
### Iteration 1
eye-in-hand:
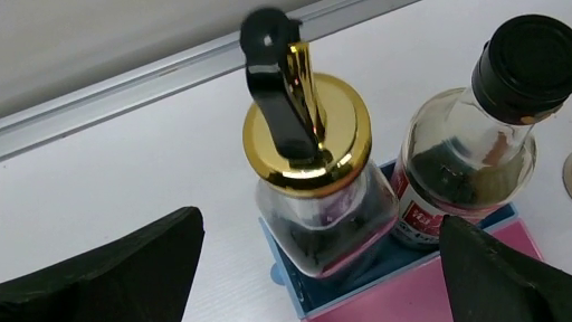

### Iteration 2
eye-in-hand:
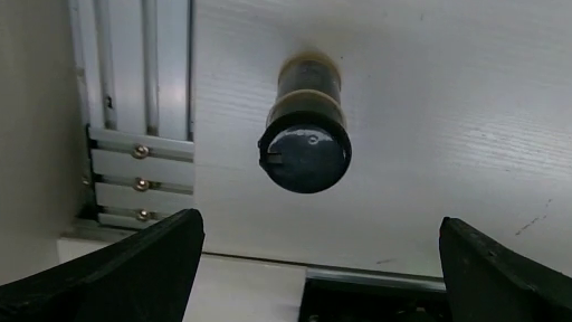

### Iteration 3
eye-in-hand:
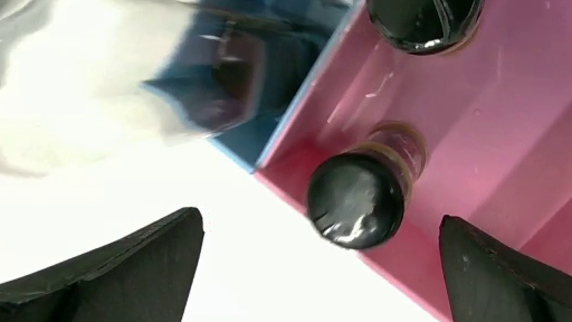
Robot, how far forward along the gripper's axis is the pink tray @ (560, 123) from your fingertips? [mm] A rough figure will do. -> 94
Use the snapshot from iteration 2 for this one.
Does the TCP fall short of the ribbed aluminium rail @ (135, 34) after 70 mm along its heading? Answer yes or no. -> Yes.
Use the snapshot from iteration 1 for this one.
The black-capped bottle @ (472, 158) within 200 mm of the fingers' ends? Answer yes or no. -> Yes.
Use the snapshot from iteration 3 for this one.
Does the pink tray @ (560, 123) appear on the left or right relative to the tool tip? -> right
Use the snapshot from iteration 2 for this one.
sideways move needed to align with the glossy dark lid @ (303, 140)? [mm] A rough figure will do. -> left 8
